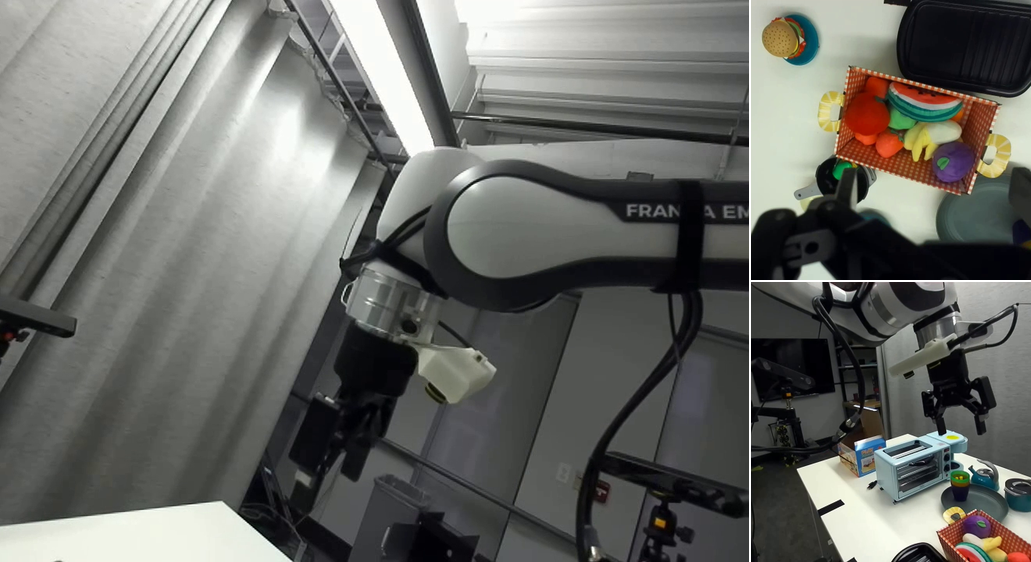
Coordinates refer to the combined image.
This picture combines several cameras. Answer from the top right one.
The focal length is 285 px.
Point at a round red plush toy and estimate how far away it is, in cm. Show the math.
Position in the image: (867, 114)
Endpoints: (849, 103), (883, 130)
Apparent size = √((883 − 849)² + (130 − 103)²) = 43 px
Physical size ≈ 7.9 cm
Depth = focal length × physical size / apparent size = 285 × 7.9 / 43 = 52.4 cm
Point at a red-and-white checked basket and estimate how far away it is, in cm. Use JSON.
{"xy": [978, 120], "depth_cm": 51.9}
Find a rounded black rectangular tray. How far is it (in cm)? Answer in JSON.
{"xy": [938, 43], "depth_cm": 54.2}
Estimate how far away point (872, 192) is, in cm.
70.0
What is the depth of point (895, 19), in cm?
54.7
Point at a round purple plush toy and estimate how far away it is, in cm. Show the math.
Position in the image: (953, 161)
Endpoints: (932, 166), (975, 157)
Apparent size = √((975 − 932)² + (166 − 157)²) = 44 px
Physical size ≈ 7.7 cm
Depth = focal length × physical size / apparent size = 285 × 7.7 / 44 = 49.9 cm
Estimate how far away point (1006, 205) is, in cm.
63.1
